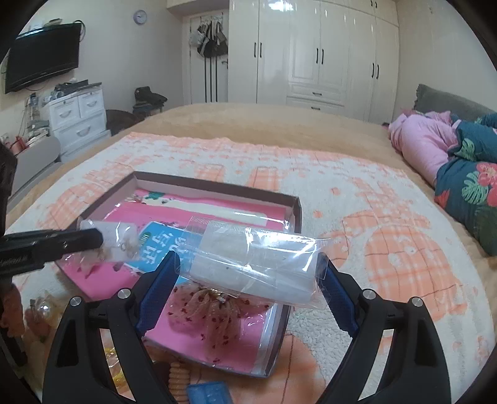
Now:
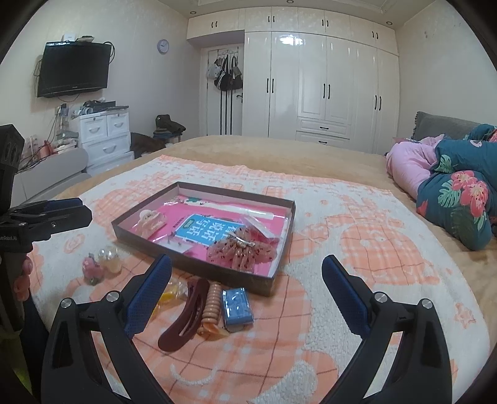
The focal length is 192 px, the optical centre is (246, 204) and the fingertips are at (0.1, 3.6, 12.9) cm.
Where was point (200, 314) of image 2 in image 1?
out of view
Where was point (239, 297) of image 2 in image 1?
[216, 396]
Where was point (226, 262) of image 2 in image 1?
[194, 324]
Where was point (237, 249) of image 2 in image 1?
[212, 303]
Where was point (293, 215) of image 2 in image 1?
[298, 220]
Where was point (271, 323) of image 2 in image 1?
out of view
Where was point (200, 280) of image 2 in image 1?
[156, 363]
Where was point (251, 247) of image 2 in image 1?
[235, 299]
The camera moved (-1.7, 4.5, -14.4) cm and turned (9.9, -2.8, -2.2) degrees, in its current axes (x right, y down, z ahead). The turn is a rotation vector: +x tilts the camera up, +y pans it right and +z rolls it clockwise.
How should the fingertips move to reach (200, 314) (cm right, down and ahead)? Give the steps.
Match in image 1: out of view, so can't triangulate
Estimated depth: about 18.4 cm
Right of the camera: about -5.1 cm
Down from the camera: about 12.4 cm
From the fingertips = (right, down, depth) - fingertips = (-5.1, 12.4, 18.4) - (0.1, 3.6, 12.9) = (-5.2, 8.8, 5.5) cm
Between the fingers? no
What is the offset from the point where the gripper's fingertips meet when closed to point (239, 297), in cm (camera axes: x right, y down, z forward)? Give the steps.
Match in image 1: (216, 396)
Lens distortion: too large to triangulate
Estimated depth: about 20.1 cm
Right of the camera: about -0.8 cm
Down from the camera: about 10.6 cm
From the fingertips = (right, down, depth) - fingertips = (-0.8, 10.6, 20.1) - (0.1, 3.6, 12.9) = (-0.9, 7.0, 7.2) cm
Between the fingers? no
